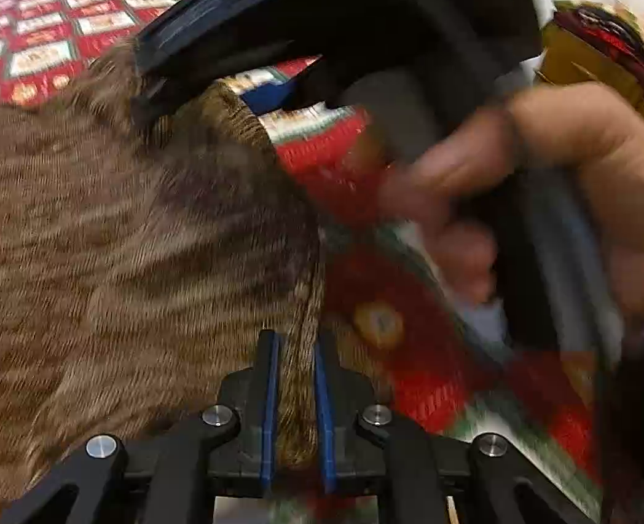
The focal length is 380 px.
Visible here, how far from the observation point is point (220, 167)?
0.616ft

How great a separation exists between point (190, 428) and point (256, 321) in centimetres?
7.6

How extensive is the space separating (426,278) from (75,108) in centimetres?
26.0

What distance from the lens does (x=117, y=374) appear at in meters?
0.115

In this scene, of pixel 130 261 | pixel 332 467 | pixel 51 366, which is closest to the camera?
pixel 332 467

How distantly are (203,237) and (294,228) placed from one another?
0.135 ft

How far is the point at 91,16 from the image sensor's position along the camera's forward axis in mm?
378

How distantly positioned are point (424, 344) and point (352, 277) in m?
0.050

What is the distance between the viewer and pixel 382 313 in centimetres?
18.0

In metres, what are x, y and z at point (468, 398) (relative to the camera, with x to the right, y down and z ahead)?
(0.069, 0.064, 0.159)

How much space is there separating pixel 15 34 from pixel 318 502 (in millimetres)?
607

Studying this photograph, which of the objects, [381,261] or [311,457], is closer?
[311,457]

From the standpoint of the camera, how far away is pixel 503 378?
171mm

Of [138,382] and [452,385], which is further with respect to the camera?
[452,385]

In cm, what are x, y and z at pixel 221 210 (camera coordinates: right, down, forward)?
(-4.7, -2.4, 17.2)

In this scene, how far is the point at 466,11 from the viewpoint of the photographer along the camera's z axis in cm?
9.2

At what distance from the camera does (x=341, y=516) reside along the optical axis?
0.376 feet

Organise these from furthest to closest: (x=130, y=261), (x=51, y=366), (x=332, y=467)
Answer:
(x=130, y=261)
(x=51, y=366)
(x=332, y=467)

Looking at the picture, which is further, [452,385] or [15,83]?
[15,83]

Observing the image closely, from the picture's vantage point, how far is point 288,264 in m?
0.160

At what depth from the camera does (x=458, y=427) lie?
0.149 metres

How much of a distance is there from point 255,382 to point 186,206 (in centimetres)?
11.3

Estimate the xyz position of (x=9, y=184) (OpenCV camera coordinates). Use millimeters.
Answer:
(-178, -42, 157)
